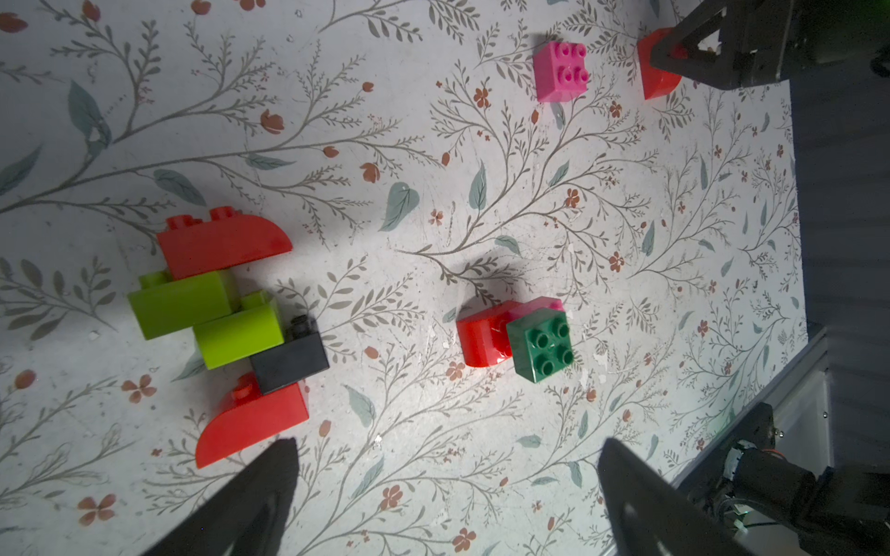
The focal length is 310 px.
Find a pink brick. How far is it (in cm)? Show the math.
Pixel: (561, 74)
Edges: (535, 74), (584, 68)
Size in pixels = √((584 − 535)² + (74 − 68)²) = 49 px
Actual size ≈ 3.8 cm
Distance from the camera = focal length × actual size ÷ size in pixels = 310 × 3.8 ÷ 49 = 24.0 cm
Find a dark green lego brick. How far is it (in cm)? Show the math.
Pixel: (536, 332)
Edges: (512, 351), (569, 339)
Size in pixels = √((569 − 512)² + (351 − 339)²) = 58 px
Actual size ≈ 3.5 cm
Distance from the camera = focal length × actual size ÷ size in pixels = 310 × 3.5 ÷ 58 = 18.7 cm
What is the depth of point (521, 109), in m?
0.233
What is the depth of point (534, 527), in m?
0.261
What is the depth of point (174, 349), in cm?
15.5
